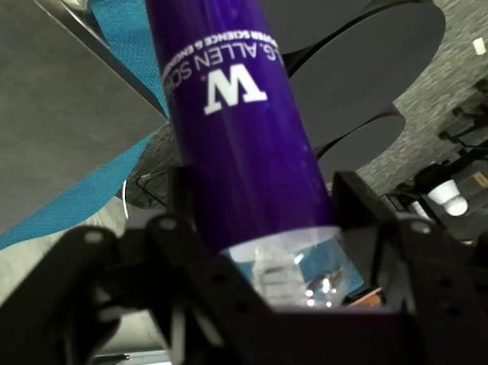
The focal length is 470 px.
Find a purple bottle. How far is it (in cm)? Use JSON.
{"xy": [262, 211], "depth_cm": 13.7}
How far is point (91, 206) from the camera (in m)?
1.326
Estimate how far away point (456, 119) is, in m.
4.265
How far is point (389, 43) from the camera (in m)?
1.553
